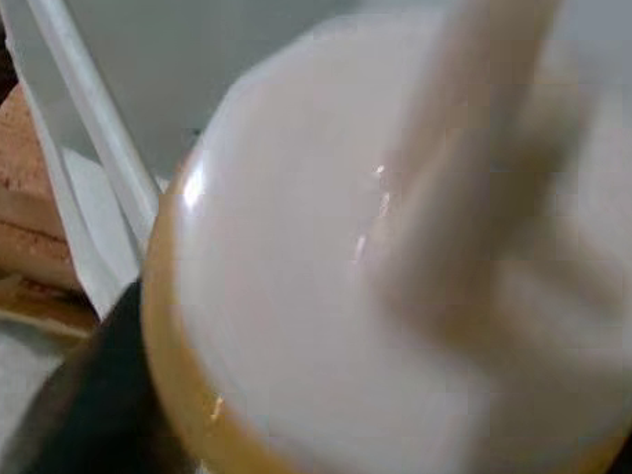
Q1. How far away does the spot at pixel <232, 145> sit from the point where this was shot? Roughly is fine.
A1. 6 cm

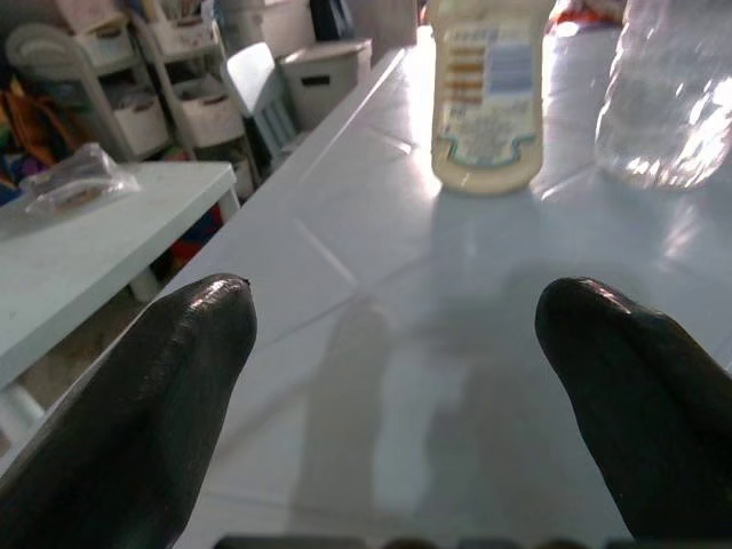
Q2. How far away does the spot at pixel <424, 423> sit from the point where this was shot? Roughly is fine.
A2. 14 cm

